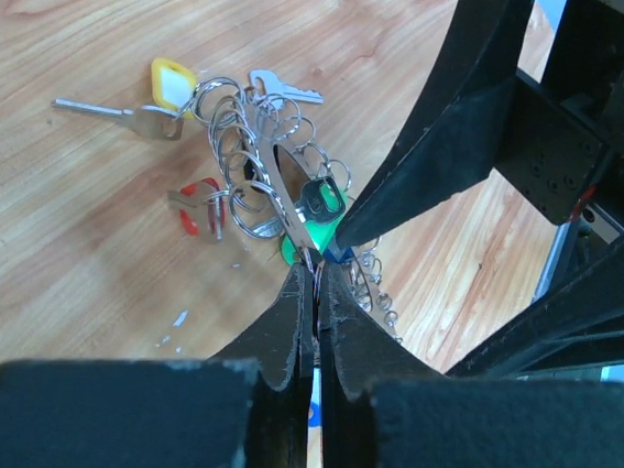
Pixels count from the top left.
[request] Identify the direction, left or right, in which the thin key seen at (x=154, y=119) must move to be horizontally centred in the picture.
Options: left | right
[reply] right
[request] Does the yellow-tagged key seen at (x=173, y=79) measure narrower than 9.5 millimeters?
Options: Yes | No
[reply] No
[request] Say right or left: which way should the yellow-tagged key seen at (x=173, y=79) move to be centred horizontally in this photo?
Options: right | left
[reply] right
